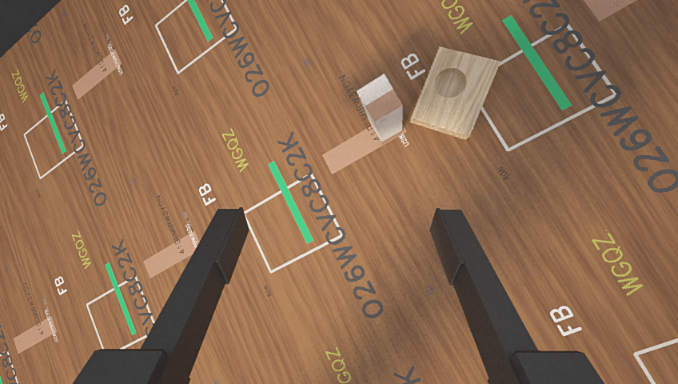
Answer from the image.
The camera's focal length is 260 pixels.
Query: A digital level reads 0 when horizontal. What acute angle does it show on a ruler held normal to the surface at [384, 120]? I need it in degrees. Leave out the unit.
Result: 1
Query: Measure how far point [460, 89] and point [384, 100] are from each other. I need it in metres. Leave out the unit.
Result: 0.099
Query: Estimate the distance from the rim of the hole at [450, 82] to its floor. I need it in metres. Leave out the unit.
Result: 0.008
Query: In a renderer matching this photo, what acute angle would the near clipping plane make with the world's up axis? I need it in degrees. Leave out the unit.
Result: 77
